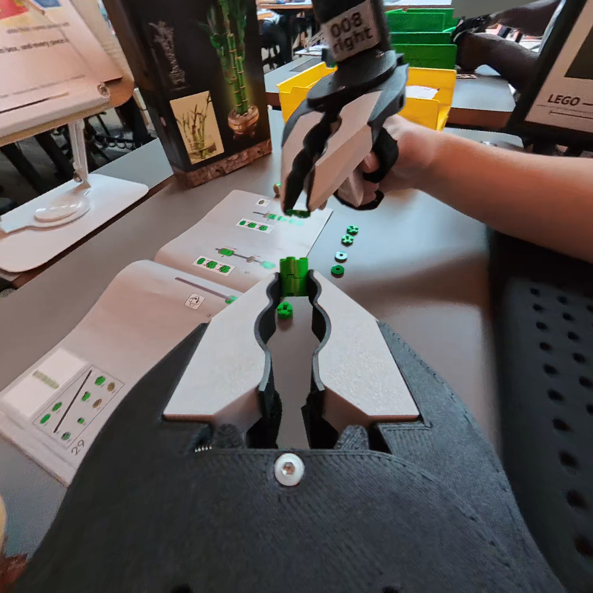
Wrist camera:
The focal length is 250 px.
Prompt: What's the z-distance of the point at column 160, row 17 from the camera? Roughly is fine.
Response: The point at column 160, row 17 sits about 30 centimeters away.

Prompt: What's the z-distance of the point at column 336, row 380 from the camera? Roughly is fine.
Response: The point at column 336, row 380 sits about 7 centimeters away.

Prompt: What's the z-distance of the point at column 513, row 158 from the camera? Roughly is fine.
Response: The point at column 513, row 158 sits about 24 centimeters away.

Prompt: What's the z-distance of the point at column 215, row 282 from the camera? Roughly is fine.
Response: The point at column 215, row 282 sits about 28 centimeters away.

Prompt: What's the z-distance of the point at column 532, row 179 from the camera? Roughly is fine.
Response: The point at column 532, row 179 sits about 24 centimeters away.

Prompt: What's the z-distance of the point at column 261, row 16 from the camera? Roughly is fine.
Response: The point at column 261, row 16 sits about 220 centimeters away.

